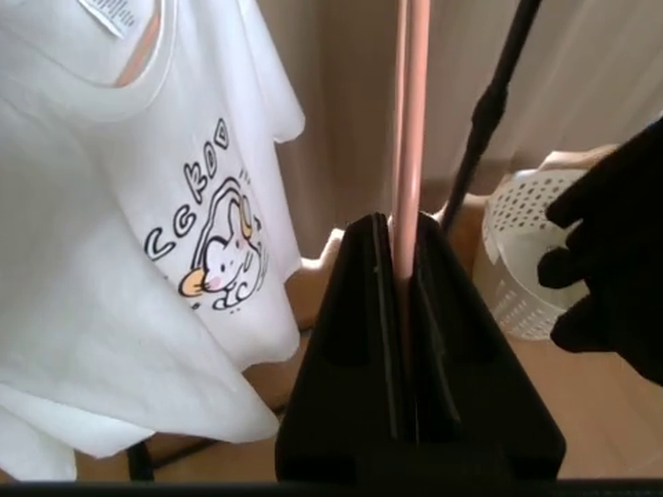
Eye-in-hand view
Q1. Which is further into the scene, point (444,73) or point (535,242)?
A1. Point (535,242).

Q2. Give me the range from the camera to point (377,112). Measure in inches. No need to be exact.
A2. Approximately 33 inches.

Q3. What is the depth value of point (325,112), in inches? No need to be exact.
A3. Approximately 33 inches.

Q4. What's the distance to point (265,95) from the camera position, in inches? No need to be exact.
A4. Approximately 22 inches.

Q5. Which is the closer of the two, point (449,111) or point (246,25)?
A5. Point (246,25).

